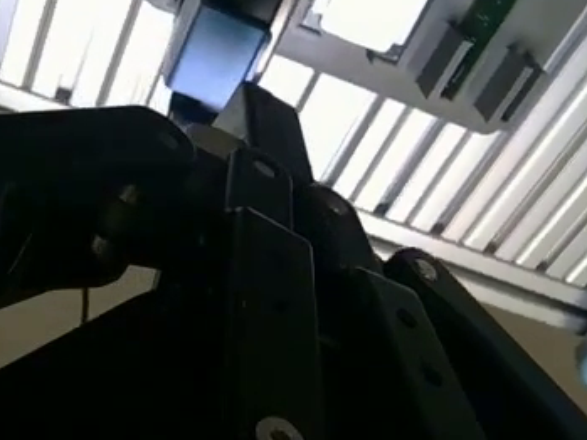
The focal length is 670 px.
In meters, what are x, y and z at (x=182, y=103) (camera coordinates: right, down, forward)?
(-0.031, -0.032, 0.180)

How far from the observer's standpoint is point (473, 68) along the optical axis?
31.1cm

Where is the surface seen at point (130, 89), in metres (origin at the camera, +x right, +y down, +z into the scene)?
(-0.086, -0.069, 0.341)

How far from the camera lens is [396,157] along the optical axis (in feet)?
1.246

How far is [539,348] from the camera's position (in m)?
0.491

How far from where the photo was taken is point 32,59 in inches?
12.90

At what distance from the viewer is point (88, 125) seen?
10.1 cm

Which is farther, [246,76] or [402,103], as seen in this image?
[402,103]

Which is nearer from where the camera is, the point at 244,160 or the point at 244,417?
the point at 244,417

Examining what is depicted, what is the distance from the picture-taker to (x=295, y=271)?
3.66 inches

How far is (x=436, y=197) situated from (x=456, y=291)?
0.287m

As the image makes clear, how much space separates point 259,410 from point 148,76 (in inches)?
11.61

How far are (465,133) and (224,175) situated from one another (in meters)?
0.282

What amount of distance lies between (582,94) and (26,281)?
34.4 cm

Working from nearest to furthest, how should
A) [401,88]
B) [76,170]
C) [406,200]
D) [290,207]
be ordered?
[76,170] < [290,207] < [401,88] < [406,200]

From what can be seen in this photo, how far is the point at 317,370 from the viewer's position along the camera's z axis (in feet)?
0.259

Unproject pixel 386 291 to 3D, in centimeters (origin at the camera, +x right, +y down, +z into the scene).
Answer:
(1.3, 1.0, 10.1)

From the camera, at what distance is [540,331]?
0.482 meters

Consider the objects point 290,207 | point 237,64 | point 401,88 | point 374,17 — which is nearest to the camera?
point 290,207

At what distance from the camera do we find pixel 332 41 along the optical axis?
322mm

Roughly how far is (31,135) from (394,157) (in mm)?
304

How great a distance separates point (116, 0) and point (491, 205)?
246 mm

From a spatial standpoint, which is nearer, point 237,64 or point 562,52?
point 237,64
